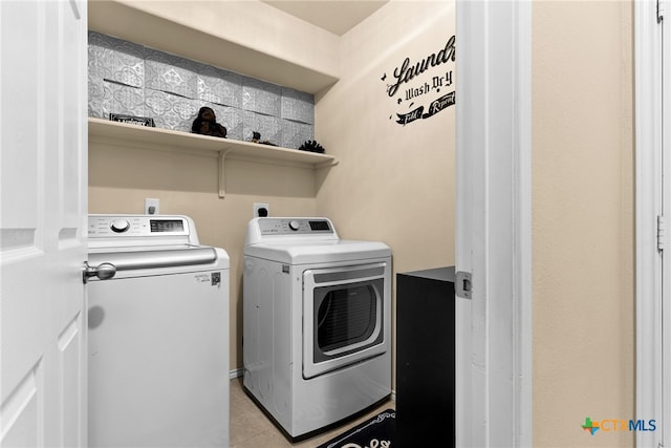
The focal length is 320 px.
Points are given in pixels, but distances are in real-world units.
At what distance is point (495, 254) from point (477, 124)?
0.27m

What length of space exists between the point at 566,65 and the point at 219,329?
151 cm

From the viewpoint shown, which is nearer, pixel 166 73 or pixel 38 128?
pixel 38 128

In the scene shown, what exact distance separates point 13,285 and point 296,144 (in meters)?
2.41

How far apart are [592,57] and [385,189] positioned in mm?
1381

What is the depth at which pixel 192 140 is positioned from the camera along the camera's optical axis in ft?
6.54

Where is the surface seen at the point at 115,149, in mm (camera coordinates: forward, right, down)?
(1956, -1325, -449)

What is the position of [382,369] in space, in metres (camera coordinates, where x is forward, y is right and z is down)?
(2.02, 0.29, 0.91)

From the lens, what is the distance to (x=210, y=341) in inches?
55.4

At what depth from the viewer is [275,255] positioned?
1801 millimetres

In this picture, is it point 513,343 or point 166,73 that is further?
point 166,73

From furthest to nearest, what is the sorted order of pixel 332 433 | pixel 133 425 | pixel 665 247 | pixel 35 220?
pixel 332 433, pixel 133 425, pixel 665 247, pixel 35 220

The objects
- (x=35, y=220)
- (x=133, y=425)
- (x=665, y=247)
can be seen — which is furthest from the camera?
(x=133, y=425)

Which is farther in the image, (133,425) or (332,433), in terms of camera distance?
(332,433)

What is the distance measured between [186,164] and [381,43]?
1570 millimetres

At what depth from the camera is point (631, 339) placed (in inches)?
39.4

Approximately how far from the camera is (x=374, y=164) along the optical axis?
2.27m

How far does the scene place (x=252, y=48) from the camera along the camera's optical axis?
2.08m

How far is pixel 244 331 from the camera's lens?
7.21ft

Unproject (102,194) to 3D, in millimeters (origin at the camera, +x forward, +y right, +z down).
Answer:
(1908, -1373, -173)

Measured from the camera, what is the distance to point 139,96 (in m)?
2.01

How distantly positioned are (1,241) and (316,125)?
2574 millimetres

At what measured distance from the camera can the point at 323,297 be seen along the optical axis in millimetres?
1756
